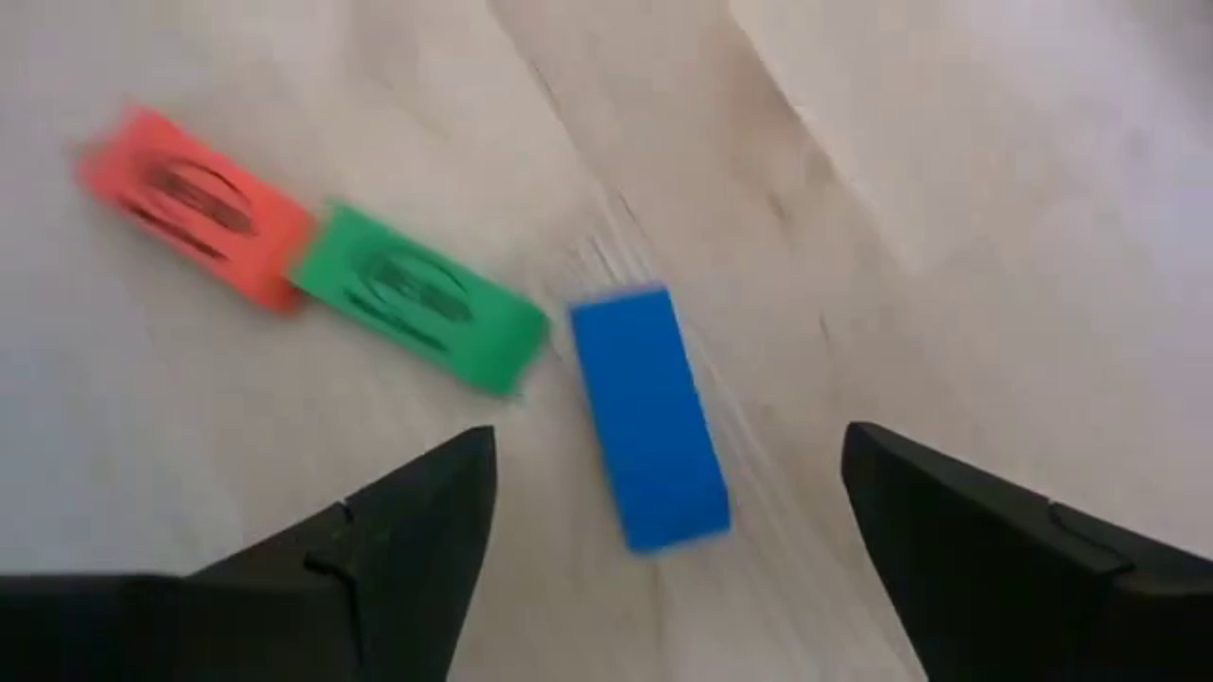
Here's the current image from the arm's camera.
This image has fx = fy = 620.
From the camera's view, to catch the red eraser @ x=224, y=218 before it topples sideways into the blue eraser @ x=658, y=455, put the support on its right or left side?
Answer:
right
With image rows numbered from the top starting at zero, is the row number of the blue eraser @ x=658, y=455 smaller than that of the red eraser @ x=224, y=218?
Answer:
no
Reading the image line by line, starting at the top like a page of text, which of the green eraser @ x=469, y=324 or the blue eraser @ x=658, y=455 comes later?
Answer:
the blue eraser
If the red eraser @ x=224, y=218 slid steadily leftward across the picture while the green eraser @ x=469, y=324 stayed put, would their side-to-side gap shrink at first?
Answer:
no
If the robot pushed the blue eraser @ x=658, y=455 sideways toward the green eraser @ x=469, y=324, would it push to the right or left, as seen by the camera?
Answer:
left
